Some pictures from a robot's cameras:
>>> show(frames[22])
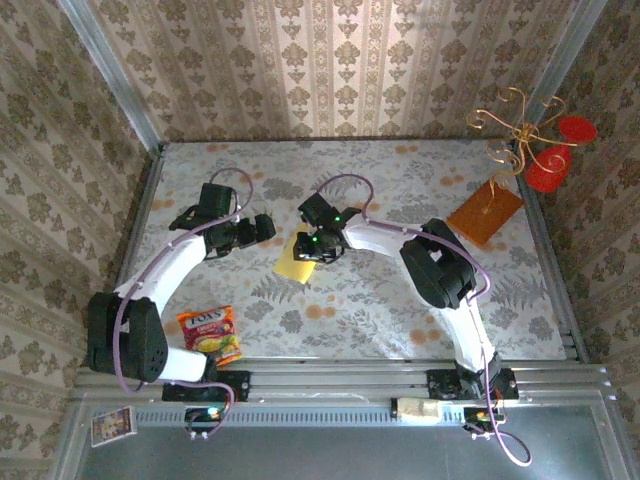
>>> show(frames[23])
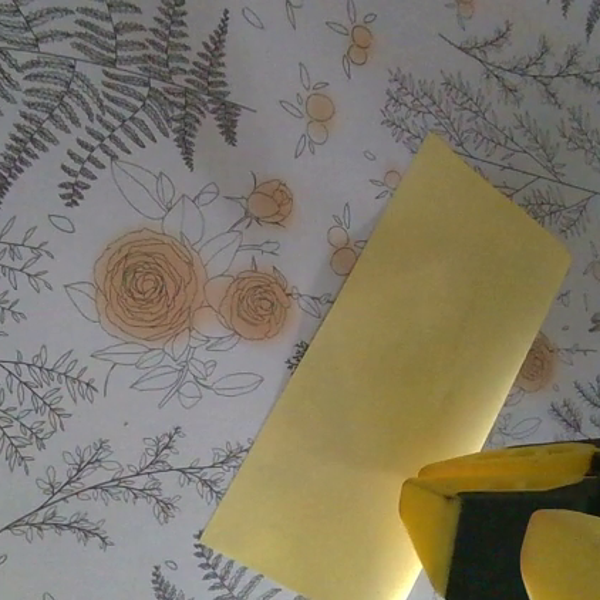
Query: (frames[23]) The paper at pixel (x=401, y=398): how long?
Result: ~7.8 in
